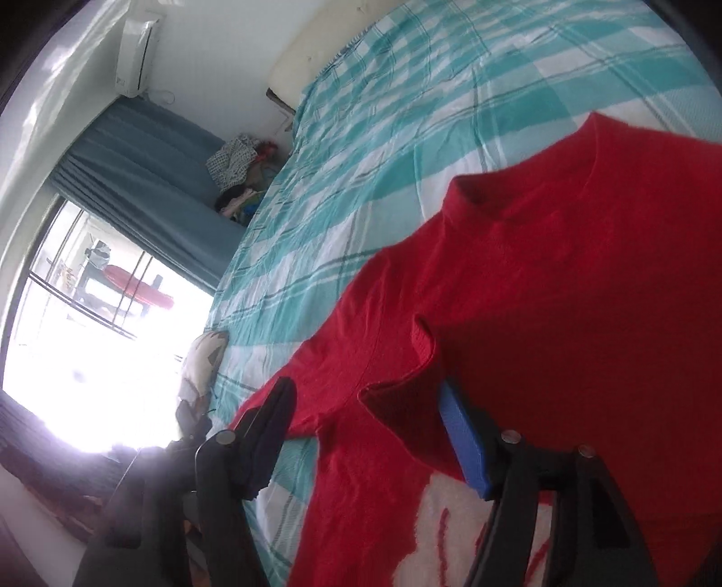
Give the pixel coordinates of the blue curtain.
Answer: (149, 172)
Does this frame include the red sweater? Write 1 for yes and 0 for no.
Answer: 1
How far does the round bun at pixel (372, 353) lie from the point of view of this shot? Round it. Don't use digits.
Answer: No round bun in view
